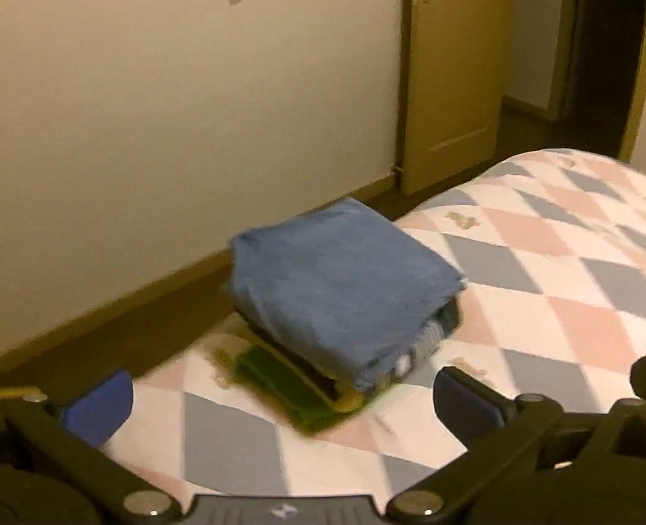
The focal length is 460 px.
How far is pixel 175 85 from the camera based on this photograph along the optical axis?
4.142 feet

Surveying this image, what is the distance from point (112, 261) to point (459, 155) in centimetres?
176.0

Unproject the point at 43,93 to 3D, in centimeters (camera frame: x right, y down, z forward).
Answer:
(-73.1, -45.2, 100.5)

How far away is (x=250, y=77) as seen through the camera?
1.423 meters

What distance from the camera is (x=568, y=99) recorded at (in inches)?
119.11

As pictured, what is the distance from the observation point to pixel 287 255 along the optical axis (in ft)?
2.062

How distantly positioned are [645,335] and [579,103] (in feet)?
10.043

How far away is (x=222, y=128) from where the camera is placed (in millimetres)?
1446

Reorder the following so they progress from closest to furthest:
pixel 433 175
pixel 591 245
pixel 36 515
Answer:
pixel 36 515, pixel 591 245, pixel 433 175

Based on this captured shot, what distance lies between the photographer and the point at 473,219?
36.57 inches

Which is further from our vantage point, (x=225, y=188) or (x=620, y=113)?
(x=620, y=113)

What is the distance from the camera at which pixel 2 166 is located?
1.012 m

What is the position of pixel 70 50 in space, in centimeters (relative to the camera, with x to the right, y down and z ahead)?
(-65.5, -56.6, 100.0)

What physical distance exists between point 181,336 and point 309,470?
1.031 meters

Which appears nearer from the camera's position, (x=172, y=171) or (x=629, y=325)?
(x=629, y=325)

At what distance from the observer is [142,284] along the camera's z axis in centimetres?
151.7

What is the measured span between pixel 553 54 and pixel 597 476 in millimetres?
3573
